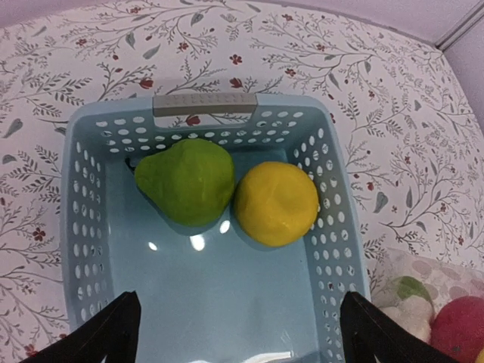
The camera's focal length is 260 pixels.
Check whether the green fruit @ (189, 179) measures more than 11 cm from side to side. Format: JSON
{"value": false}

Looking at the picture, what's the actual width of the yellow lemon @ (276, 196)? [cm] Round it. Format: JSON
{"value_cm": 7}

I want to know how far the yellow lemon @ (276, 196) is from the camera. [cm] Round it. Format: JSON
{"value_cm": 20}

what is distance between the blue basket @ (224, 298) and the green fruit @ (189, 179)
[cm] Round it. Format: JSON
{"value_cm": 12}

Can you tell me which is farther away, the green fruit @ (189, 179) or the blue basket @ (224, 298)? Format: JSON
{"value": "blue basket"}

